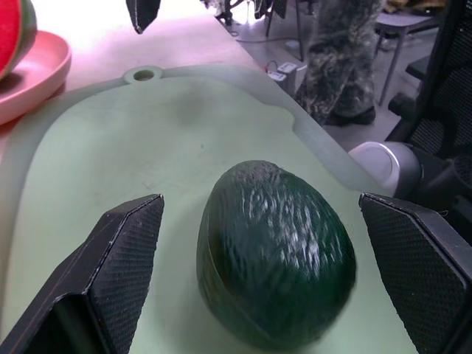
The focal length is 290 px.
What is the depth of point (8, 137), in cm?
21.1
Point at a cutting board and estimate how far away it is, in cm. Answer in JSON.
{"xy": [161, 133], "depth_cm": 21.0}
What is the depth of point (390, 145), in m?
0.345
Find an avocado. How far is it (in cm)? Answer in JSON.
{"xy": [276, 258], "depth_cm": 8.3}
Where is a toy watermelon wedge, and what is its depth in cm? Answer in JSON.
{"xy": [17, 12], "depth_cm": 22.7}
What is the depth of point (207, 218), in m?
0.103
